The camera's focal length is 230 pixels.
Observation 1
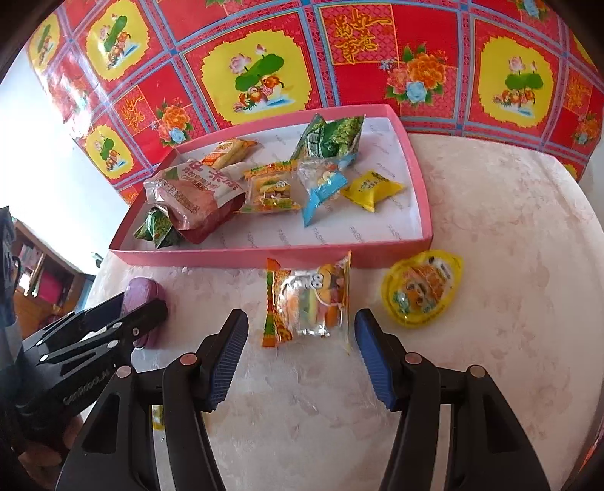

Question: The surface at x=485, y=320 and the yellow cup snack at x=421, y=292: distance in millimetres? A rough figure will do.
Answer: 52mm

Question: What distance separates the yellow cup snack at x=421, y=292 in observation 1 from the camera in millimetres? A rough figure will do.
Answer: 108mm

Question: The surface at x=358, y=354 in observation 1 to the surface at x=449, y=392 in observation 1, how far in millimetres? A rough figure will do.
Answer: 61mm

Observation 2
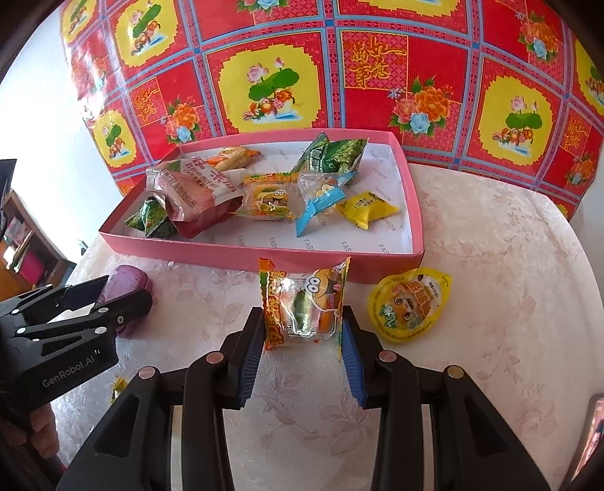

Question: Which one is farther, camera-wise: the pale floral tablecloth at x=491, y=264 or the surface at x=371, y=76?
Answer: the surface at x=371, y=76

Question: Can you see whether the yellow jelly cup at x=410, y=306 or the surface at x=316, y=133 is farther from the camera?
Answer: the surface at x=316, y=133

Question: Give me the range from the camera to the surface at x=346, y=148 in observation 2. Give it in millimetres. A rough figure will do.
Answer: 195mm

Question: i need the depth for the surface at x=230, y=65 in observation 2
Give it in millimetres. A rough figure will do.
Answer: 184mm

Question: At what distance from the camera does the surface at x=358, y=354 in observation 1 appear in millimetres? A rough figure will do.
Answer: 115mm

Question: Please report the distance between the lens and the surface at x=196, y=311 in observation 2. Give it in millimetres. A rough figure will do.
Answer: 141mm

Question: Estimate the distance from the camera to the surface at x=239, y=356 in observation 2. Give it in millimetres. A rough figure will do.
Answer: 76mm

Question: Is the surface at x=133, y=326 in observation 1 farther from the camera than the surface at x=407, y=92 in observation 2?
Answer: no

